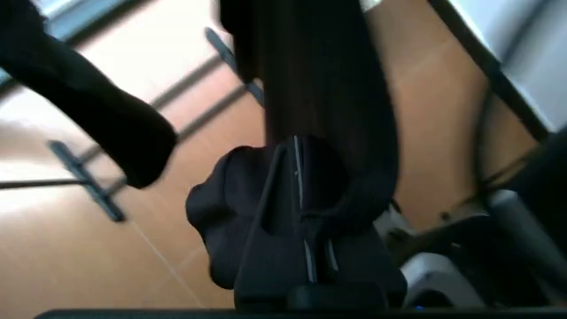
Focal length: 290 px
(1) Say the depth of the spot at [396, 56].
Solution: 1288mm
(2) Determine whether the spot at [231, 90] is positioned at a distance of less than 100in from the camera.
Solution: yep
